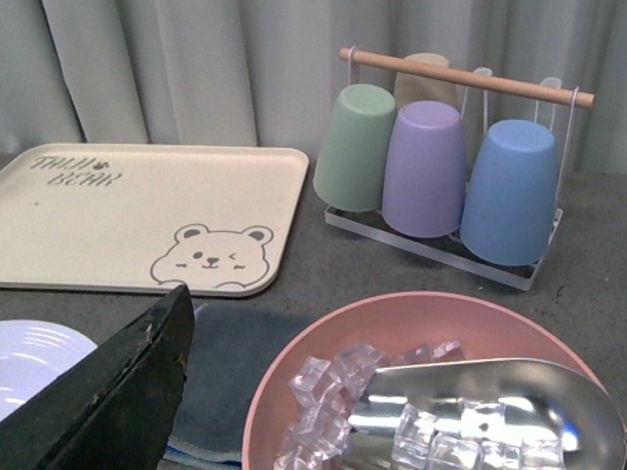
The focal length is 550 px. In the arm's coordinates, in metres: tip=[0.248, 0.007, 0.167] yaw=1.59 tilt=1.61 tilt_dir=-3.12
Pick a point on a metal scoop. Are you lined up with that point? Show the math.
Metal scoop: pixel (550, 401)
Spot straight below the gripper: below the image
Error right in the image ≈ 0.087 m
Error up in the image ≈ 0.127 m
Image right, in the arm's axes = (cos(yaw), sin(yaw)) = (cos(1.59), sin(1.59)) = (-0.019, 1.000)
Image up, in the arm's axes = (-sin(yaw), cos(yaw)) = (-1.000, -0.019)
Move = error right · image right + error up · image up = 0.087 · (-0.019, 1.000) + 0.127 · (-1.000, -0.019) = (-0.129, 0.085) m
Target = tip + move = (0.248, 0.007) + (-0.129, 0.085) = (0.119, 0.092) m
Distance to move = √((-0.129)² + 0.085²) = 0.154 m
Lined up (within 0.02 m)? 0.154 ≥ 0.02, so no
